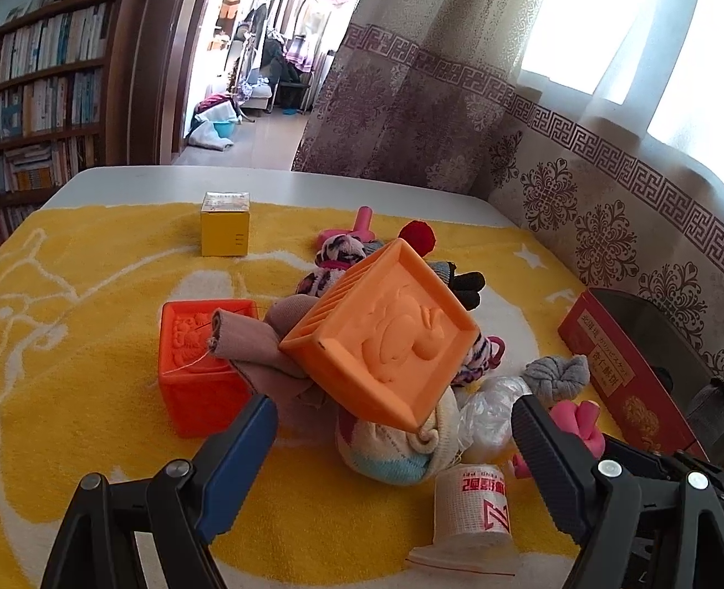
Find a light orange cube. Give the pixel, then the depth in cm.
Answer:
[389,336], 12.1 cm

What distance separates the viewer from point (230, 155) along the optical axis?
7.782 feet

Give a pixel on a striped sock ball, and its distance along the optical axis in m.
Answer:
[389,447], 0.149 m

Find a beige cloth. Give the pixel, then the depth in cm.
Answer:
(256,353), 13.5 cm

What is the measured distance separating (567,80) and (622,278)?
349mm

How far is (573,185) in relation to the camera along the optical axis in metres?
0.474

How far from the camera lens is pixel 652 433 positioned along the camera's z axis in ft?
0.619

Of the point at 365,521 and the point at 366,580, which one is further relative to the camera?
the point at 365,521

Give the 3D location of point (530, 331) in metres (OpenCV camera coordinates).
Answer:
(0.170, 0.037, 0.316)

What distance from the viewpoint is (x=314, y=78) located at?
3496 millimetres

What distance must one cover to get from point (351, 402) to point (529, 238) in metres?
0.519

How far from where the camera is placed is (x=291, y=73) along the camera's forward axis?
3.377 meters

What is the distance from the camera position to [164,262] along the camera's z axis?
0.868ft

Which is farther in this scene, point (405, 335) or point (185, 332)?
point (185, 332)

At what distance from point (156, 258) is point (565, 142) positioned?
23.31 inches

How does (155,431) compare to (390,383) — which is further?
(155,431)

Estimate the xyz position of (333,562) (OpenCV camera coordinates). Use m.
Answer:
(-0.017, 0.124, 0.123)

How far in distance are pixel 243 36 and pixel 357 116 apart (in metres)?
3.543

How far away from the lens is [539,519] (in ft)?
0.502

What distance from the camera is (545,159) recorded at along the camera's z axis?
498 millimetres
